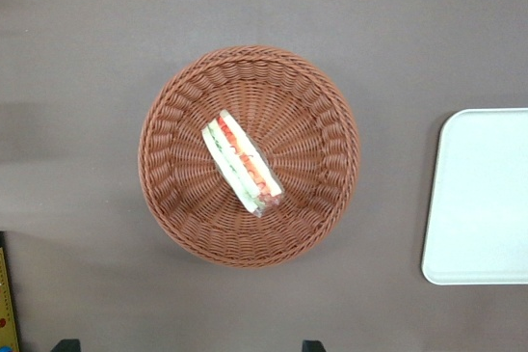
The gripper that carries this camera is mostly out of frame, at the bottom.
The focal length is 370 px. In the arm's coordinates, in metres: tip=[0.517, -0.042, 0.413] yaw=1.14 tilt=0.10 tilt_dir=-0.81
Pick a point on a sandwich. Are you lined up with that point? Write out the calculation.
Sandwich: pixel (242, 162)
Going straight down, the gripper lands at: (222, 190)
Error right in the picture ≈ 0.027 m
Error up in the picture ≈ 0.049 m
Picture right, in the arm's axes = (cos(yaw), sin(yaw)) = (cos(1.14), sin(1.14)) = (0.418, 0.909)
Picture up, in the arm's axes = (-sin(yaw), cos(yaw)) = (-0.909, 0.418)
Move = error right × picture right + error up × picture up = 0.027 × (0.418, 0.909) + 0.049 × (-0.909, 0.418) = (-0.033, 0.045) m
Goal = tip + move = (0.517, -0.042) + (-0.033, 0.045) = (0.484, 0.003) m
Distance to move = √((-0.033)² + 0.045²) = 0.056 m
Lined up (within 0.02 m)? 0.056 ≥ 0.02, so no
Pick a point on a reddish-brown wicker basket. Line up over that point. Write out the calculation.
Reddish-brown wicker basket: pixel (171, 202)
Going straight down, the gripper lands at: (222, 190)
Error right in the picture ≈ -0.074 m
Error up in the picture ≈ -0.013 m
Picture right, in the arm's axes = (cos(yaw), sin(yaw)) = (cos(1.14), sin(1.14)) = (0.418, 0.909)
Picture up, in the arm's axes = (-sin(yaw), cos(yaw)) = (-0.909, 0.418)
Move = error right × picture right + error up × picture up = -0.074 × (0.418, 0.909) + (-0.013) × (-0.909, 0.418) = (-0.019, -0.073) m
Goal = tip + move = (0.517, -0.042) + (-0.019, -0.073) = (0.498, -0.115) m
Distance to move = √((-0.019)² + (-0.073)²) = 0.075 m
Lined up before the move (within 0.02 m)? 0.075 ≥ 0.02, so no
